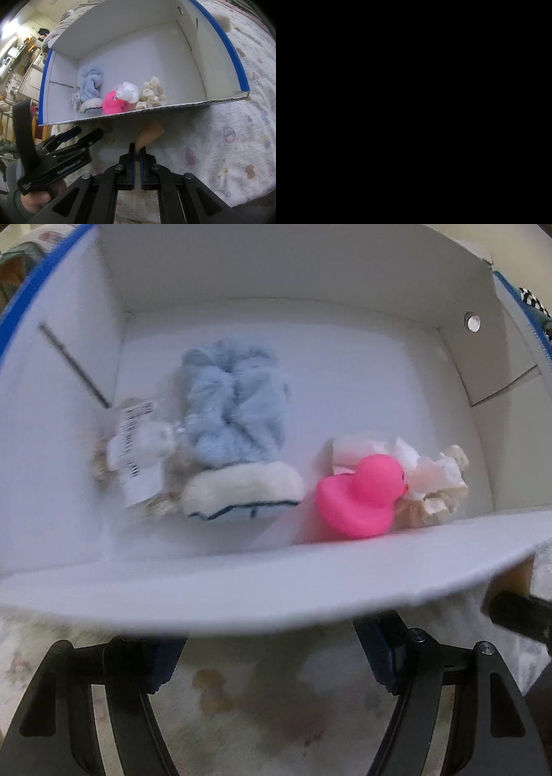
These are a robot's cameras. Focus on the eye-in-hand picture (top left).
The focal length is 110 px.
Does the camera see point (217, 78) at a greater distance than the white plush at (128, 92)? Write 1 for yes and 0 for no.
0
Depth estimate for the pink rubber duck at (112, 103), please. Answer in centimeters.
17.5
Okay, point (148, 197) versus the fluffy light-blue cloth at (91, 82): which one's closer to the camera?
point (148, 197)
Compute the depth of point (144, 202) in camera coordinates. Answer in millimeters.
141
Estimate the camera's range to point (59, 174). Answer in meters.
0.088
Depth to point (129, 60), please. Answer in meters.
0.207
